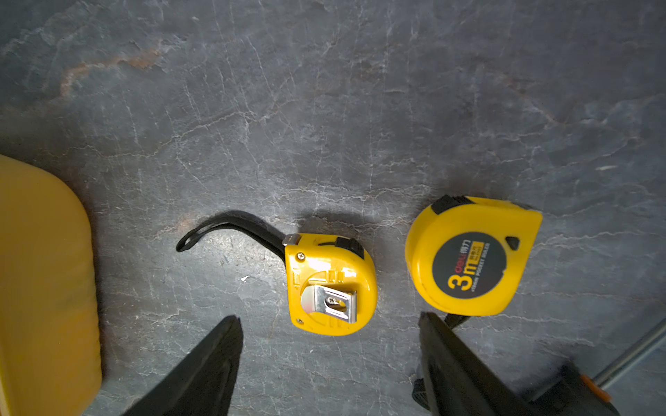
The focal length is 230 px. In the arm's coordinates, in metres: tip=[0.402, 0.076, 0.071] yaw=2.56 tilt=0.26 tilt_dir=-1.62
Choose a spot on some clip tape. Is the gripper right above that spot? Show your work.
Clip tape: at (330, 287)
Going straight down, the gripper lands at: (339, 280)
Error right in the picture ≈ -0.005 m
Error up in the picture ≈ -0.006 m
Picture right, in the arm's axes = (cos(yaw), sin(yaw)) = (cos(2.56), sin(2.56)) = (-0.836, 0.549)
Picture up, in the arm's axes = (-sin(yaw), cos(yaw)) = (-0.549, -0.836)
Move = error right × picture right + error up × picture up = -0.005 × (-0.836, 0.549) + (-0.006) × (-0.549, -0.836) = (0.007, 0.002) m
New position = tip + move = (0.402, 0.076) + (0.007, 0.002) = (0.409, 0.078) m
Length of the move = √(0.007² + 0.002²) = 0.007 m
Lined up (within 0.02 m)? 0.007 < 0.02, so yes
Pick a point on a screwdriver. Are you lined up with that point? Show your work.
Screwdriver: at (576, 393)
Going straight down, the gripper lands at: (339, 280)
Error right in the picture ≈ 0.141 m
Error up in the picture ≈ -0.062 m
Picture right, in the arm's axes = (cos(yaw), sin(yaw)) = (cos(2.56), sin(2.56)) = (-0.836, 0.549)
Picture up, in the arm's axes = (-sin(yaw), cos(yaw)) = (-0.549, -0.836)
Move = error right × picture right + error up × picture up = 0.141 × (-0.836, 0.549) + (-0.062) × (-0.549, -0.836) = (-0.084, 0.129) m
New position = tip + move = (0.402, 0.076) + (-0.084, 0.129) = (0.318, 0.205) m
Length of the move = √((-0.084)² + 0.129²) = 0.154 m
Lined up (within 0.02 m)? 0.154 ≥ 0.02, so no
